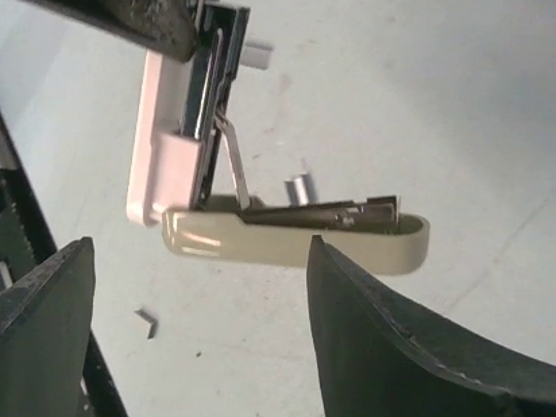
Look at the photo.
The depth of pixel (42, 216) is 538mm.
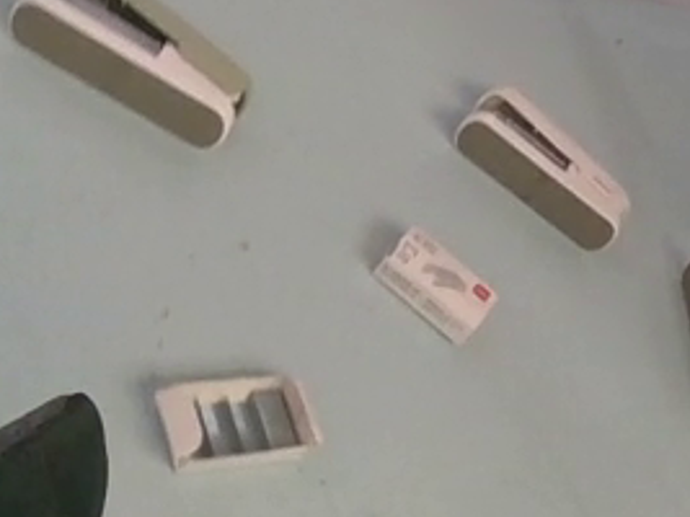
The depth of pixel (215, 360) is 459mm.
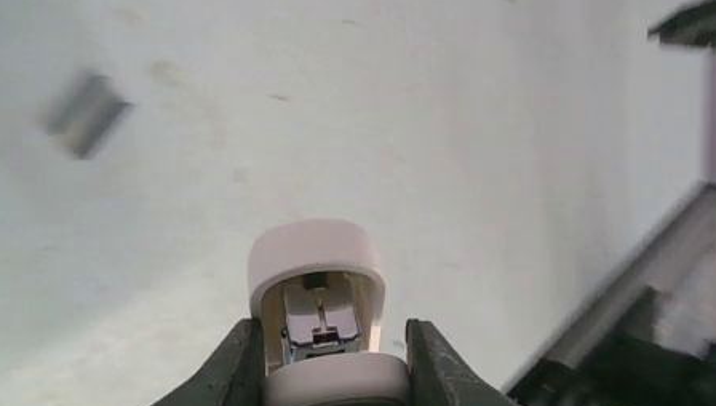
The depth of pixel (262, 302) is 142mm.
